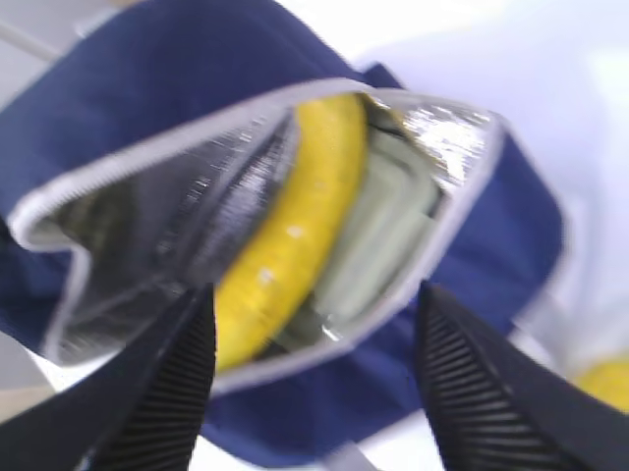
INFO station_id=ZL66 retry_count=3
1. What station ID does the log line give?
The station ID is ZL66.
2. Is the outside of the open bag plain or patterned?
Plain, no pattern
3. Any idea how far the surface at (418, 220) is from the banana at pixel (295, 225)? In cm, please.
About 6.7 cm.
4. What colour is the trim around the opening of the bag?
The trim is light grey.
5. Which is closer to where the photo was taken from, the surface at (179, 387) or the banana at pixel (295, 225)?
The surface at (179, 387).
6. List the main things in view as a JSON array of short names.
["open bag", "banana", "pale green item", "yellow object at the edge", "gripper fingers"]
